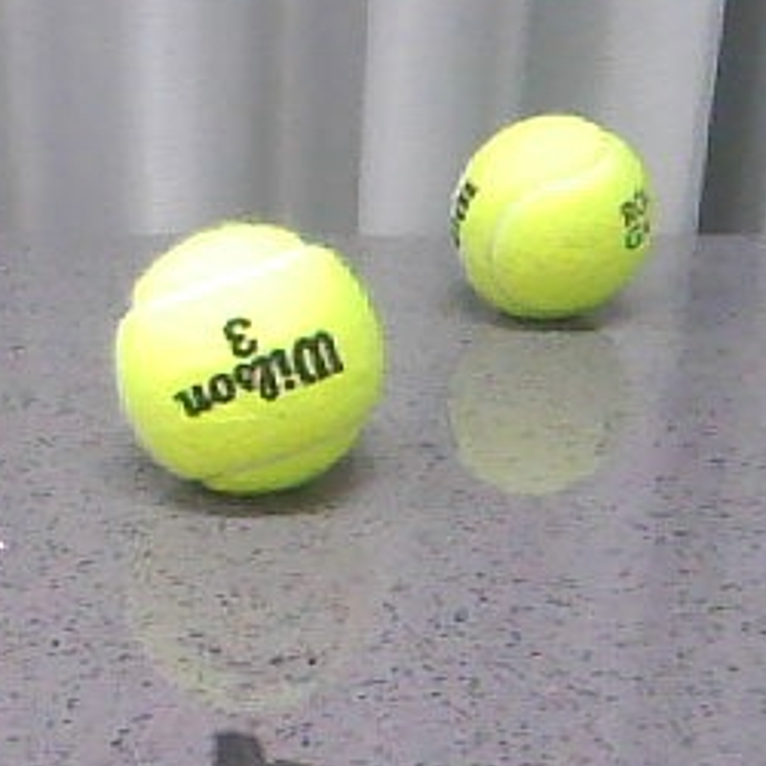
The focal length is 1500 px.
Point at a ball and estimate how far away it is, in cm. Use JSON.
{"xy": [246, 341], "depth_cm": 35.7}
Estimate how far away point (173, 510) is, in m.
0.383
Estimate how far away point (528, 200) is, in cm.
48.5
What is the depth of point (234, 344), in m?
0.357
